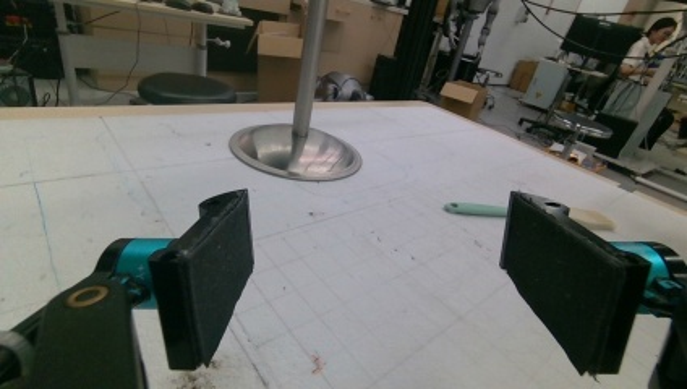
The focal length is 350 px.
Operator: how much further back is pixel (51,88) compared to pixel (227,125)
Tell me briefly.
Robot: Around 1390 mm deeper.
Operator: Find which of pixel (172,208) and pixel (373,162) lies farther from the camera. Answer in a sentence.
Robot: Pixel (373,162) is more distant.
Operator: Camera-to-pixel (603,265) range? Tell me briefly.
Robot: Roughly 65 mm.
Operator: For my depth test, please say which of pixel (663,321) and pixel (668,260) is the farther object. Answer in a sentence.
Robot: Pixel (663,321) sits farther back.
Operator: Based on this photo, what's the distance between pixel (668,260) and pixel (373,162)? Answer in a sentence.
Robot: The distance is about 352 mm.
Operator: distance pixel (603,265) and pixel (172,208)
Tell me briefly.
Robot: Close to 266 mm.
